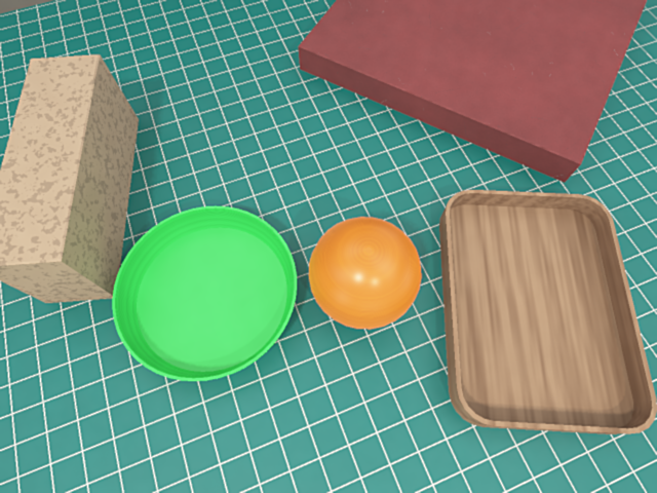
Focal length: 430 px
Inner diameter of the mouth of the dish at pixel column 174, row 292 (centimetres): 10.8 cm
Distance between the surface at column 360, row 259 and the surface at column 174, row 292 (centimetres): 13.1 cm
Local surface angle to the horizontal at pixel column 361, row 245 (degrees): 9 degrees
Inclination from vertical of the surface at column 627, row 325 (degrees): 0 degrees
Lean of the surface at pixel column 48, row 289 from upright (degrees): 0 degrees
